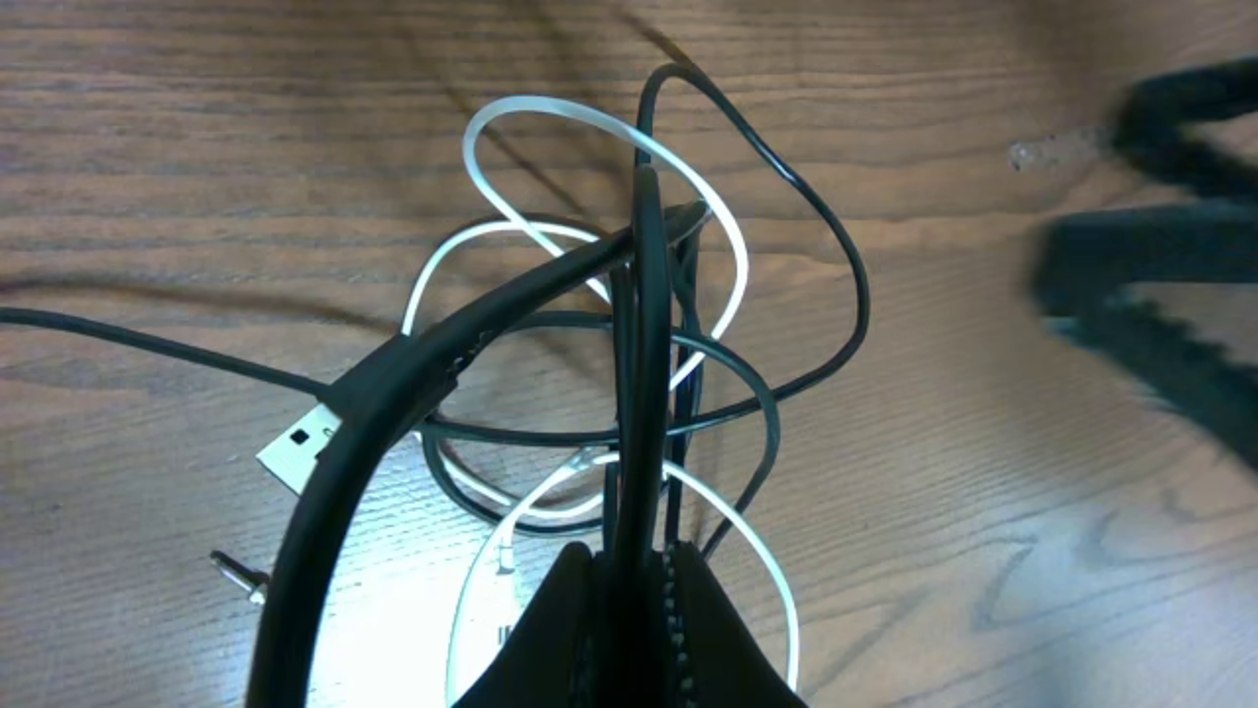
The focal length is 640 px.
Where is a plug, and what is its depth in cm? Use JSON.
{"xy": [289, 455], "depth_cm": 22.1}
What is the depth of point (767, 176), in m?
0.277
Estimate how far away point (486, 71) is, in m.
0.229
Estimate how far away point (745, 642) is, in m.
0.067
